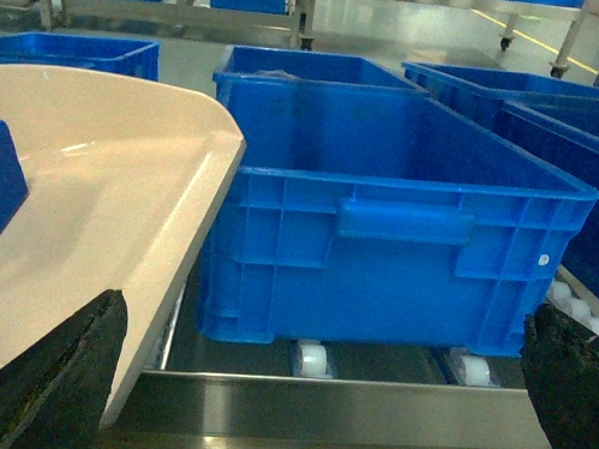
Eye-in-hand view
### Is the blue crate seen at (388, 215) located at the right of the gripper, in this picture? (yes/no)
yes

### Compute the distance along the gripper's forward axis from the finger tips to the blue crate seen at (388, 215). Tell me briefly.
Estimated 9.4 in.

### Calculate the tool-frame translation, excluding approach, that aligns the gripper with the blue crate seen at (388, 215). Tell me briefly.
Move 3.2 in right and 4.5 in down.

